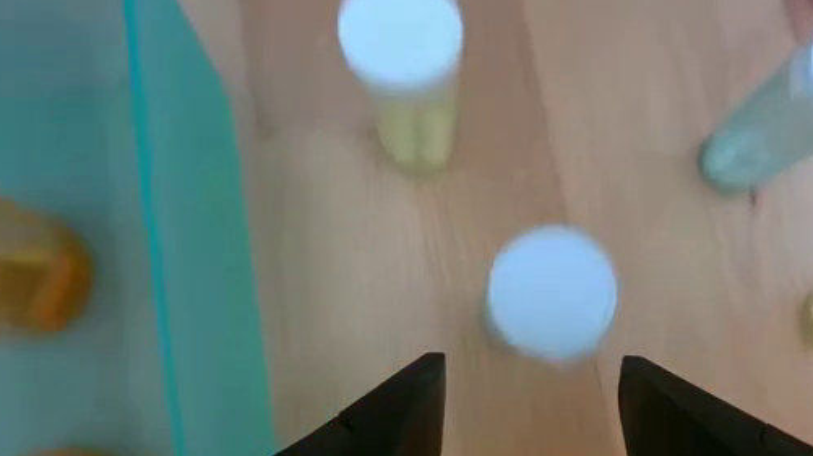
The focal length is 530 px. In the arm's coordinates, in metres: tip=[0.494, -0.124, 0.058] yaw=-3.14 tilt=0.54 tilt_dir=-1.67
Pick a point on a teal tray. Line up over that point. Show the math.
Teal tray: pixel (98, 120)
Where the gripper would land: (510, 386)
Offset right in the picture ~ -0.130 m
Offset up in the picture ~ 0.081 m
Picture right, in the arm's axes = (cos(yaw), sin(yaw)) = (cos(-3.14), sin(-3.14)) = (-1.000, -0.002)
Picture up, in the arm's axes = (-sin(yaw), cos(yaw)) = (0.002, -1.000)
Move = offset right * picture right + offset up * picture up = -0.130 * (-1.000, -0.002) + 0.081 * (0.002, -1.000) = (0.130, -0.081) m
New position = tip + move = (0.494, -0.124) + (0.130, -0.081) = (0.624, -0.205) m
Distance to move = sqrt(0.130**2 + (-0.081)**2) = 0.153 m
Lined up to begin with (within 0.02 m)? 0.153 >= 0.02, so no
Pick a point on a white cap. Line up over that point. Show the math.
White cap: pixel (552, 296)
Where the gripper would land: (510, 386)
Offset right in the picture ~ 0.002 m
Offset up in the picture ~ 0.016 m
Picture right, in the arm's axes = (cos(yaw), sin(yaw)) = (cos(-3.14), sin(-3.14)) = (-1.000, -0.002)
Picture up, in the arm's axes = (-sin(yaw), cos(yaw)) = (0.002, -1.000)
Move = offset right * picture right + offset up * picture up = 0.002 * (-1.000, -0.002) + 0.016 * (0.002, -1.000) = (-0.002, -0.016) m
New position = tip + move = (0.494, -0.124) + (-0.002, -0.016) = (0.492, -0.140) m
Distance to move = sqrt((-0.002)**2 + (-0.016)**2) = 0.016 m
Lined up to begin with (within 0.02 m)? 0.016 < 0.02, so yes
